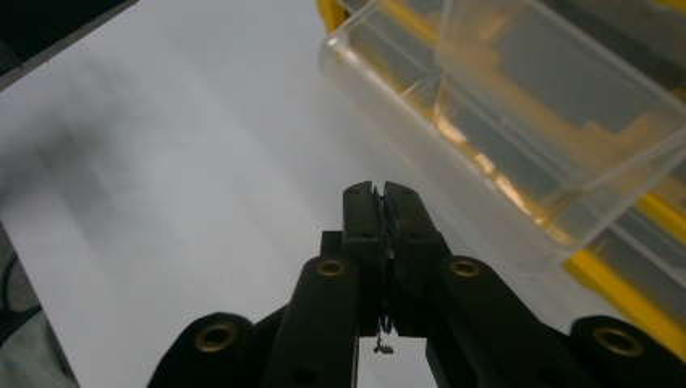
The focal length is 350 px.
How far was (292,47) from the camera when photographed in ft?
1.287

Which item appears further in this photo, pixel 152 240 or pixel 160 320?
pixel 152 240

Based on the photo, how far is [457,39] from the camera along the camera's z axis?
21.3 cm

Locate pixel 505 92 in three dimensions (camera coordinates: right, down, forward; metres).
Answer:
(0.099, -0.061, 0.213)

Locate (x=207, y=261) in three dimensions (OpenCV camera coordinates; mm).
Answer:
(-124, 63, 325)

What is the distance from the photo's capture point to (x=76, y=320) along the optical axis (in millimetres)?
320

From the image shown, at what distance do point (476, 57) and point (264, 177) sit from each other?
0.216m

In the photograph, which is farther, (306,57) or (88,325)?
(306,57)

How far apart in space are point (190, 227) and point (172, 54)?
21.5 centimetres

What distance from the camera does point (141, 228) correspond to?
34.3 cm

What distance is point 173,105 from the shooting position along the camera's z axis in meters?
0.386

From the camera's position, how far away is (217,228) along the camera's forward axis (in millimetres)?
334

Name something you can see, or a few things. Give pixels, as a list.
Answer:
- clear drawer (518, 122)

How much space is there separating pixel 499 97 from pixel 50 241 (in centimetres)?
42.4

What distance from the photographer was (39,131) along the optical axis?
394 mm

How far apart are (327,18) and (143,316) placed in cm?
31.8

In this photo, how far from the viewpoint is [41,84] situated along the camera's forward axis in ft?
1.368

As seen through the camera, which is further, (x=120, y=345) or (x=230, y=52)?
(x=230, y=52)
